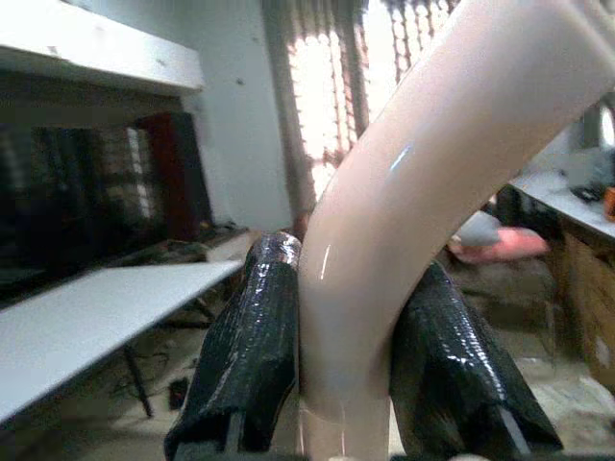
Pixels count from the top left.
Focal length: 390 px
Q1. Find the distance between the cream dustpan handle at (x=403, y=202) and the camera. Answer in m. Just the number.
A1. 0.061

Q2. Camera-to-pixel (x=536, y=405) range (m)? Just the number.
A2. 0.057

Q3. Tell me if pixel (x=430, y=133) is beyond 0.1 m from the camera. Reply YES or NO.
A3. NO

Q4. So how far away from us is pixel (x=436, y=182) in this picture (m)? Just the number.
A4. 0.060

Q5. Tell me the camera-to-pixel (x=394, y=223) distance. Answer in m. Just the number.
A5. 0.062

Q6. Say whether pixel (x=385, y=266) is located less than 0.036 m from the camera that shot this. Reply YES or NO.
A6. NO

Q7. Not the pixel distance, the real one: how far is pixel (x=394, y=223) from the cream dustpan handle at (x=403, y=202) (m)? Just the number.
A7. 0.004

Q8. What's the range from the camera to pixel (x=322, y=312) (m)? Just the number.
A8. 0.068

